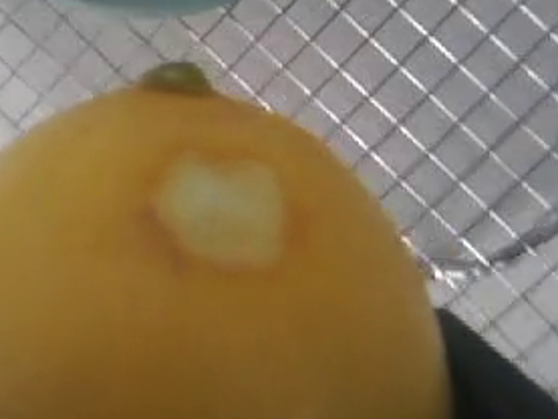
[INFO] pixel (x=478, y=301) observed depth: 175 millimetres
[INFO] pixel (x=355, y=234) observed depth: 94 millimetres
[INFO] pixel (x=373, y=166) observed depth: 169 millimetres
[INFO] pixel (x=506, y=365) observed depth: 105 millimetres
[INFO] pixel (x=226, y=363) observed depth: 83 millimetres
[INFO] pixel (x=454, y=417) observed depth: 99 millimetres
